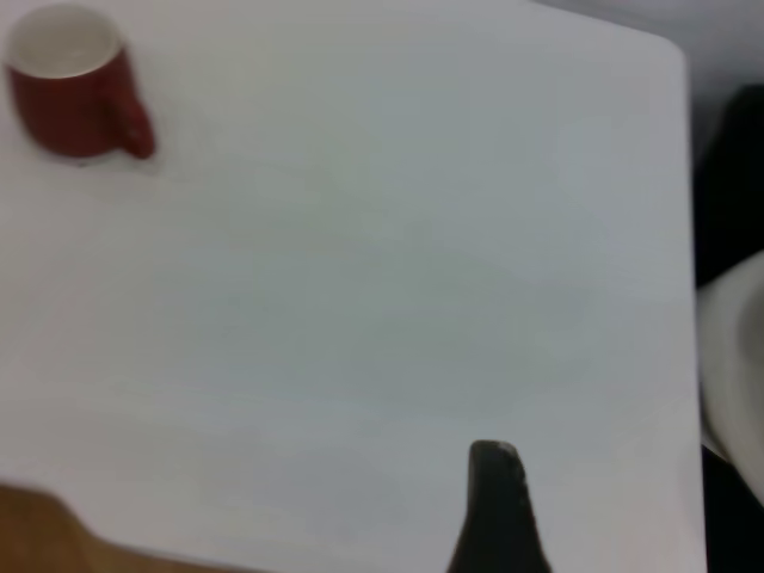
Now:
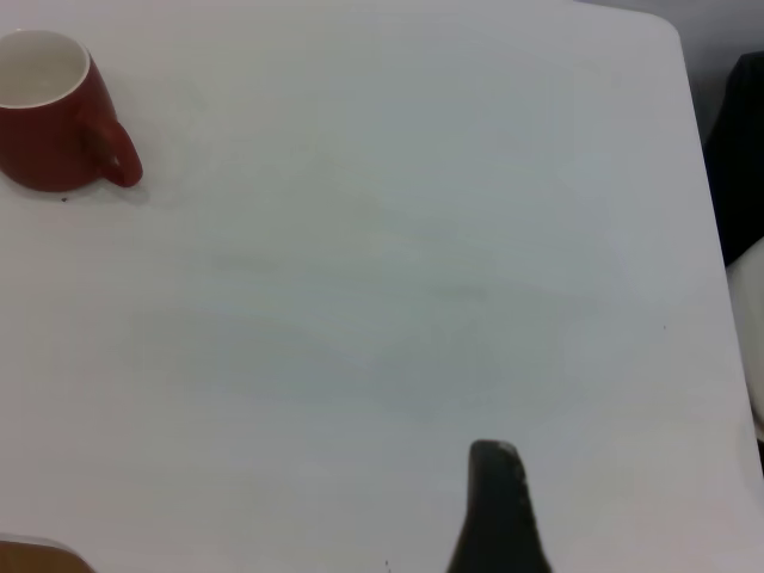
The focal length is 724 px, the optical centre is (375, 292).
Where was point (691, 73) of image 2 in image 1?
[694, 96]
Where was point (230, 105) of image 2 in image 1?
[246, 89]
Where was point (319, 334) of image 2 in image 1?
[308, 314]
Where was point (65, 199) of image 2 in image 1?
[82, 165]
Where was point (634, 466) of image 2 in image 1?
[584, 463]
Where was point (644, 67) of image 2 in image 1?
[643, 88]
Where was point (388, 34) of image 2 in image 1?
[403, 33]
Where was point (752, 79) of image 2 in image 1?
[749, 108]
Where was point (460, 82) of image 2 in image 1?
[466, 87]
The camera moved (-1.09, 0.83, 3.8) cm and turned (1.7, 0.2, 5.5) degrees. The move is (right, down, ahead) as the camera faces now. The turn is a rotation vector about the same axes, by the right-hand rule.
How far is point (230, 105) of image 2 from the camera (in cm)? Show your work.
Same point in image 1: (246, 89)
Lens distortion: small
Corrected for the turn = (246, 89) rotated by (-1.7, -0.2, -5.5) degrees = (227, 125)
Shift in y = 125 - 105 = 20 px
Pixels from centre = 125 - 292 = -167 px
Depth = (focal length · move down - pixels from centre · move ahead) / shift = (724 · 0.83 - (-167) · 3.8) / 20 = (600.92 - (-634.6)) / 20 = 1235.52 / 20 = 61.8 cm
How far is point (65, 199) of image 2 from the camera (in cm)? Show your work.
Same point in image 1: (82, 165)
Lens distortion: small
Corrected for the turn = (82, 165) rotated by (-1.7, -0.2, -5.5) degrees = (71, 215)
Shift in y = 215 - 199 = 16 px
Pixels from centre = 215 - 292 = -77 px
Depth = (focal length · move down - pixels from centre · move ahead) / shift = (724 · 0.83 - (-77) · 3.8) / 16 = (600.92 - (-292.6)) / 16 = 893.52 / 16 = 55.8 cm
